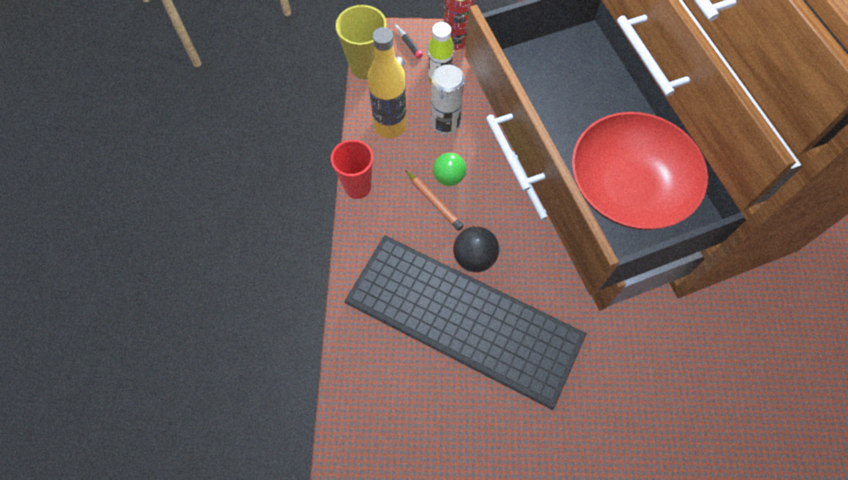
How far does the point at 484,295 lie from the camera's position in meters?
1.01

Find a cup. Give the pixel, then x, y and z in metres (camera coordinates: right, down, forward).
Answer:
(353, 163), at (-0.119, -0.129, 1.086)

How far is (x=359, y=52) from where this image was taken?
112.2 centimetres

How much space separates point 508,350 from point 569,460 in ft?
0.58

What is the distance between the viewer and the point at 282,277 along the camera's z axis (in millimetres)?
1960

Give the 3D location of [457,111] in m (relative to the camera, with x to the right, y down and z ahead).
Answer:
(0.057, -0.219, 1.098)

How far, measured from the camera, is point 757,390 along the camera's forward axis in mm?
972

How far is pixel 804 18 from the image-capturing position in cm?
60.2

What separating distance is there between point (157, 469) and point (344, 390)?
104.6 cm

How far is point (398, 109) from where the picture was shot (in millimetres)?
1083

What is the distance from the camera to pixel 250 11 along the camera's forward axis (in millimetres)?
2386

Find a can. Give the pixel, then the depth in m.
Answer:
(446, 99), 1.056 m

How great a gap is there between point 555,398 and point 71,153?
187.8 centimetres

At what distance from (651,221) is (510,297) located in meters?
0.24

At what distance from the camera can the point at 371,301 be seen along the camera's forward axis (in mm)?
1011

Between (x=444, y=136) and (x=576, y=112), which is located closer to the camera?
(x=576, y=112)

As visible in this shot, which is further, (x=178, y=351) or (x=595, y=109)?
(x=178, y=351)

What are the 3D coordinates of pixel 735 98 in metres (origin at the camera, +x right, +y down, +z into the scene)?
(0.351, -0.160, 0.728)

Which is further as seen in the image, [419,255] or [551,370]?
[419,255]
